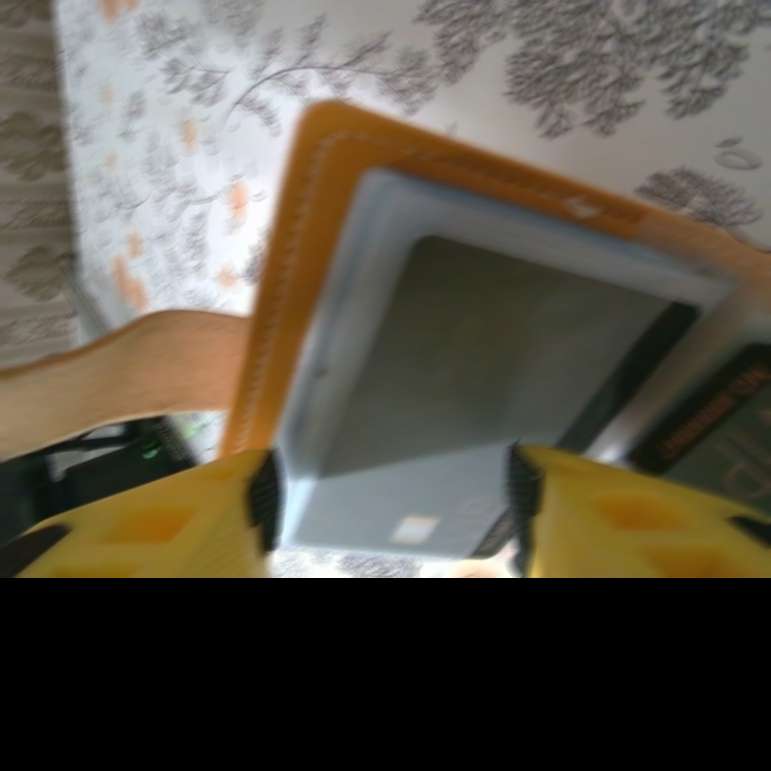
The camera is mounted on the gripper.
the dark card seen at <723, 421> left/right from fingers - Right: 5.8cm
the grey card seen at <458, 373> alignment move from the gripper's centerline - Right: 1.1cm; up: 2.3cm
